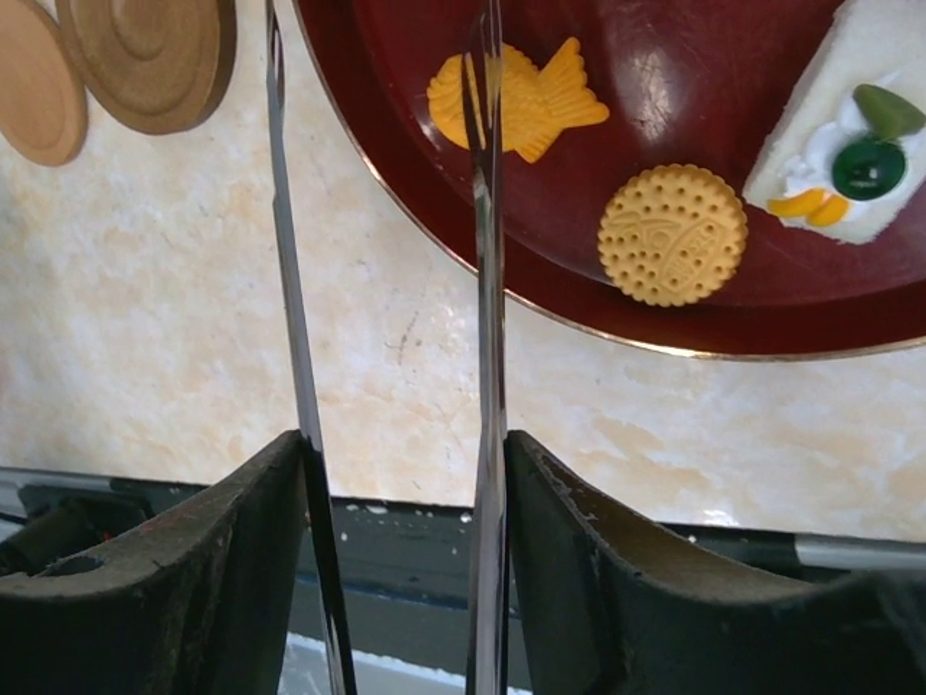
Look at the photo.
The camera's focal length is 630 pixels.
If you stood behind the camera looking the way it points, which hand would be on the side of the dotted biscuit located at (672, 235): left or right? right
With columns numbered from the right edge, is the column shift that would bring the dotted biscuit to the centre negative or positive? positive
